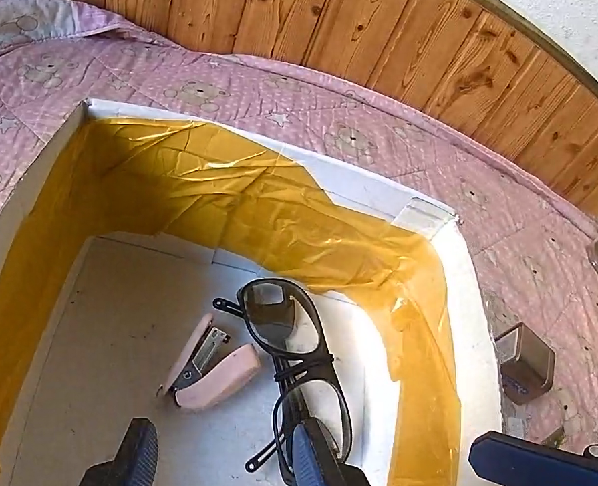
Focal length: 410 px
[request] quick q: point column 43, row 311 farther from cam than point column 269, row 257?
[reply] no
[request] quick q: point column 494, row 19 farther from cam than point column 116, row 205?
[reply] yes
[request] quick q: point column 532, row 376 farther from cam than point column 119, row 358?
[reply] yes
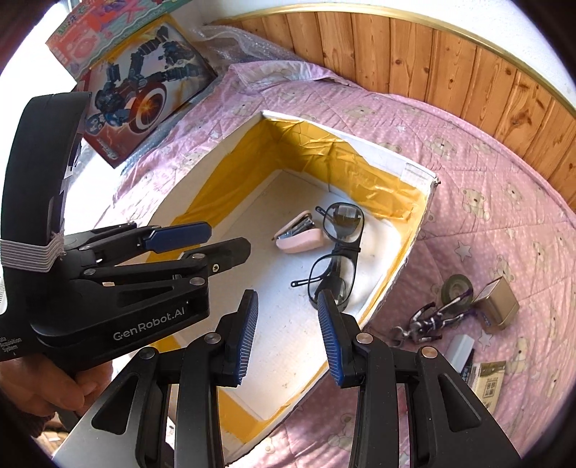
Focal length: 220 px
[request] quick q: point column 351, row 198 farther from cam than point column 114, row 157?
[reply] no
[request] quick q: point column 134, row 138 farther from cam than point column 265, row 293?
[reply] yes
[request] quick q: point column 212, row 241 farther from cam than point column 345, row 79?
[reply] no
